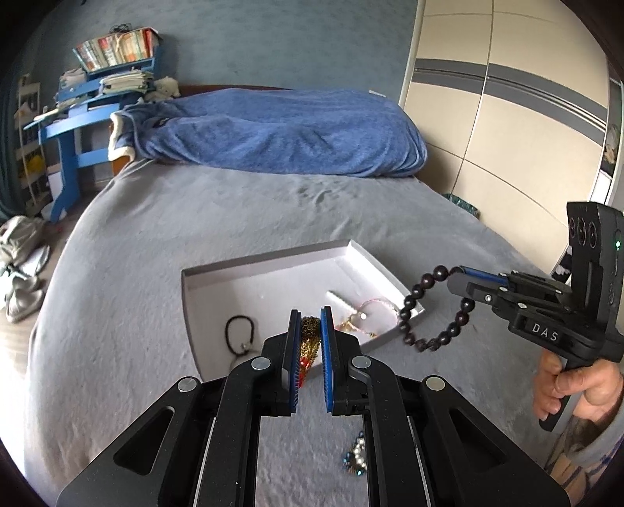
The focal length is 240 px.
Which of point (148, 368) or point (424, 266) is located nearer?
point (148, 368)

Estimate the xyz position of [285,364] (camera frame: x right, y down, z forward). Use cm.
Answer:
(-1.0, 3.8, 7.9)

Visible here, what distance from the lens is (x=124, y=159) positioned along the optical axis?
0.631m

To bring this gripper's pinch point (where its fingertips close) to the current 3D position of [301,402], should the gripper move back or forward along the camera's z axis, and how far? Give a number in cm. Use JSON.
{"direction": "forward", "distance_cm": 8.8}

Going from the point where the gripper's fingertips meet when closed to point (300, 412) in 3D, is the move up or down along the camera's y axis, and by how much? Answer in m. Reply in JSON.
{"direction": "down", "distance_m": 0.123}

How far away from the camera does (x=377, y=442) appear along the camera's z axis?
0.150 ft

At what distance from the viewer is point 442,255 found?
0.527m

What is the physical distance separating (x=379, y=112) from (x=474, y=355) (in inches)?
42.34

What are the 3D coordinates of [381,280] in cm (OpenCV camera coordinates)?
(11.4, 3.8, 38.2)

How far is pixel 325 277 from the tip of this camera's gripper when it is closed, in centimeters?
25.9

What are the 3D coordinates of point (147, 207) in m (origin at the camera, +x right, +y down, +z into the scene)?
(-0.401, -0.122, 0.475)

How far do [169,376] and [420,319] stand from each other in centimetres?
35.6

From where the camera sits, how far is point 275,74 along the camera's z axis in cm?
129.1

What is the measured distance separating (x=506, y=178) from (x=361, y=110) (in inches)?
37.02

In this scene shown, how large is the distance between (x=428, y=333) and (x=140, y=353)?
392 mm

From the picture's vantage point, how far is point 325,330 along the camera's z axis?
10.1cm

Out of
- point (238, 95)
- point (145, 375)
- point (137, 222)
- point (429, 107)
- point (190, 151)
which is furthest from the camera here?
point (429, 107)

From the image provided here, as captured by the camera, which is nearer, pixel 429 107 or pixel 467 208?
pixel 467 208

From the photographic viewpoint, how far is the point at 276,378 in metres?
0.076

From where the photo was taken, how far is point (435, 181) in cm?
156.2

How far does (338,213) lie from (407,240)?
0.618 feet

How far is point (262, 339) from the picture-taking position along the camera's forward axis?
0.902 ft

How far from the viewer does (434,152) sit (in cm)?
152.4

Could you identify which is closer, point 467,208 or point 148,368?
point 148,368

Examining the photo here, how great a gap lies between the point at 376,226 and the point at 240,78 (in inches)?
56.80

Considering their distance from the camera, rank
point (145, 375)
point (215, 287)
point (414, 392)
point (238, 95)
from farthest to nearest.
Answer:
point (238, 95), point (215, 287), point (145, 375), point (414, 392)

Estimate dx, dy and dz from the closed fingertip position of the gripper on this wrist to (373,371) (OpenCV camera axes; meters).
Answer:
(0.021, 0.004, -0.057)
